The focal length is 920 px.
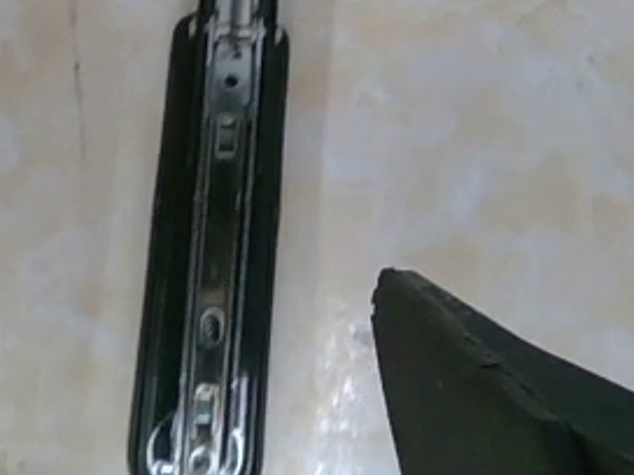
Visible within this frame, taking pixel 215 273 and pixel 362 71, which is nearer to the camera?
pixel 215 273

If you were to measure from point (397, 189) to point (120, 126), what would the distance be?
91 mm

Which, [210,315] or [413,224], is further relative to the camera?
[413,224]

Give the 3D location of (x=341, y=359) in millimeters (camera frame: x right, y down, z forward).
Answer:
(7, 38, 295)

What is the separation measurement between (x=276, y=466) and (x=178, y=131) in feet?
0.357

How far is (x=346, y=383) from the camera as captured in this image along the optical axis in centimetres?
29.5

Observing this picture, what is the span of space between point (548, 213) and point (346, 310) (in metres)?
0.072

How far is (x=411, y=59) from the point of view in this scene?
0.297 metres

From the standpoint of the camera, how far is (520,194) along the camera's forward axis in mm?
303

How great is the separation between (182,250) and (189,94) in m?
0.047

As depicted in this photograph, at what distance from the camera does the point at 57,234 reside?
0.927ft

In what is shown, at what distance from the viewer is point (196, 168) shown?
26.9cm

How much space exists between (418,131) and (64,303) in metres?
0.125

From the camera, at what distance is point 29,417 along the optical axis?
0.926 ft

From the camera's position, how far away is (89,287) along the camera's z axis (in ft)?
0.933

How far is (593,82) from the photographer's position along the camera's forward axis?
1.002 ft

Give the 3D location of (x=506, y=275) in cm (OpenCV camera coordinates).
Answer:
(5.9, 1.2, 30.2)

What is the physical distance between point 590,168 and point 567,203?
0.014 m

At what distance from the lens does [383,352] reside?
15.2 cm

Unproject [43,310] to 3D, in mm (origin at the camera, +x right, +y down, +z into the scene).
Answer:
(-86, 23, 282)

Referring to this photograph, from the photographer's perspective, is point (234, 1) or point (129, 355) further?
point (129, 355)
